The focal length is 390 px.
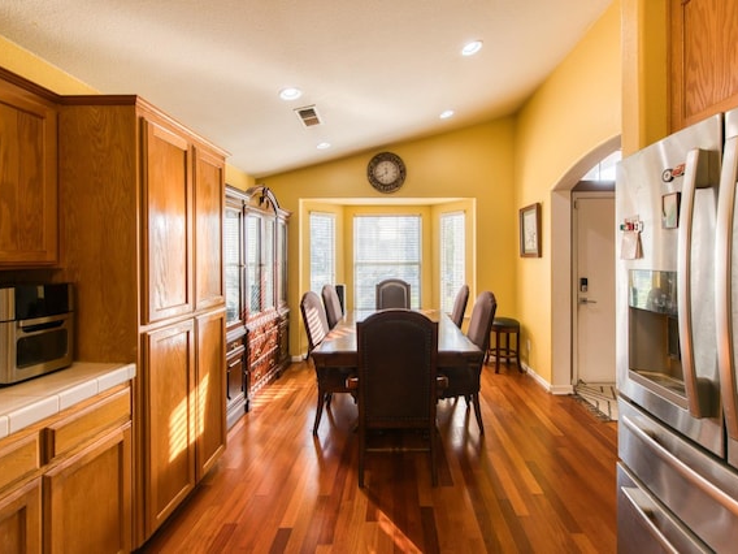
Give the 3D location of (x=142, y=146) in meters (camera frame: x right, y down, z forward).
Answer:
(-1.01, -0.58, 1.75)

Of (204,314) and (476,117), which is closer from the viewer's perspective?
(204,314)

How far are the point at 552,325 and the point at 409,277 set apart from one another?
2.49 metres

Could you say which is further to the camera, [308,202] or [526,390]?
[308,202]

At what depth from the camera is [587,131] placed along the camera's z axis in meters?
3.22

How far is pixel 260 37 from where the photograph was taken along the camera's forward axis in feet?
7.31

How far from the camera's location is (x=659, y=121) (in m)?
1.41

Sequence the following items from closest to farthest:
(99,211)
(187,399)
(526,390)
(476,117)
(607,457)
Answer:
(99,211) → (187,399) → (607,457) → (526,390) → (476,117)

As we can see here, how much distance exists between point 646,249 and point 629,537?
971 mm

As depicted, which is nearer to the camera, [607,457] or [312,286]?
[607,457]

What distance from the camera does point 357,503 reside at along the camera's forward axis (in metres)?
2.18

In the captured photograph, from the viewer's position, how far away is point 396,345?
2.32 meters

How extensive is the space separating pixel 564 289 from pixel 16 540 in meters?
4.15

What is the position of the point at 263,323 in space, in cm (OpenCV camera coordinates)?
(-111, 49, 412)

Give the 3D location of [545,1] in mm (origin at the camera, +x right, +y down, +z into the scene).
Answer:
(1166, -1816, 2530)

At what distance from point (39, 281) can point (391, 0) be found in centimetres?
226

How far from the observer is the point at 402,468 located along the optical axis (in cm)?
256

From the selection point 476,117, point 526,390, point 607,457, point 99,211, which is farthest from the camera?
point 476,117

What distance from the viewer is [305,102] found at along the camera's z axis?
3.20 m

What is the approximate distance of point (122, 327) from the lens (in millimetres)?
1733

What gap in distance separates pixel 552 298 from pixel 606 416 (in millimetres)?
1186

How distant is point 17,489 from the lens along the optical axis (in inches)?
48.8

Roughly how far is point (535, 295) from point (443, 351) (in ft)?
7.52
